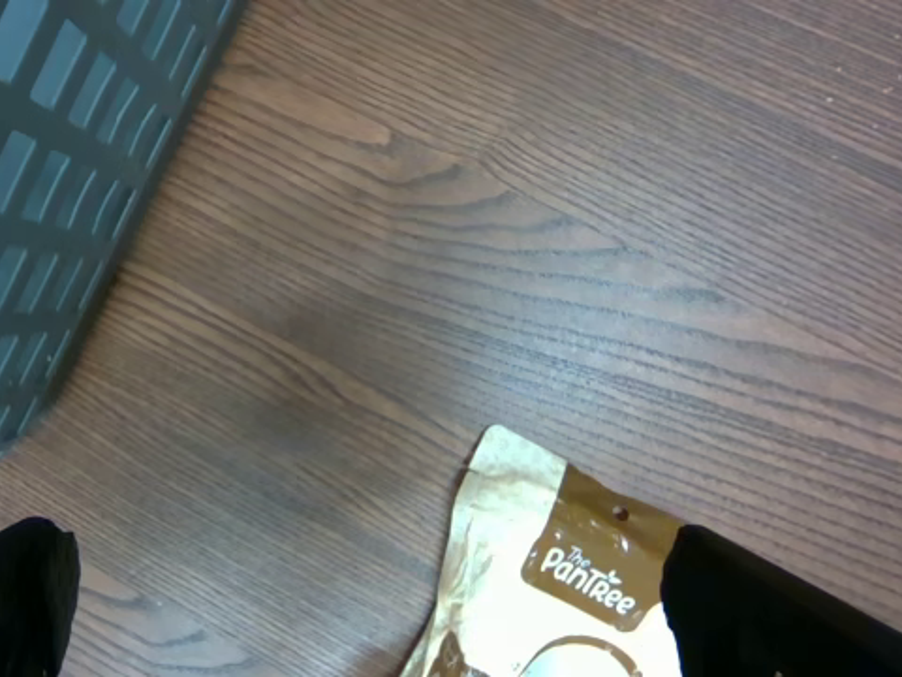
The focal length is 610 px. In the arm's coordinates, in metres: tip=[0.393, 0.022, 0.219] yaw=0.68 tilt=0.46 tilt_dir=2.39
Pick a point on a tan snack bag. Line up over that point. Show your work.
Tan snack bag: pixel (559, 546)
Where the gripper would land: (386, 406)
Error right in the image: about 0.084 m
Error up in the image: about -0.063 m
Image right, in the arm's axes = (cos(yaw), sin(yaw)) = (cos(0.68), sin(0.68)) = (0.778, 0.629)
Image up, in the arm's axes = (-sin(yaw), cos(yaw)) = (-0.629, 0.778)
Move = error right * image right + error up * image up = 0.084 * (0.778, 0.629) + (-0.063) * (-0.629, 0.778) = (0.105, 0.004) m
Target = tip + move = (0.393, 0.022) + (0.105, 0.004) = (0.498, 0.026) m
Length of the move = sqrt(0.105^2 + 0.004^2) = 0.105 m
Lined up already (within 0.02 m)? 0.105 >= 0.02, so no
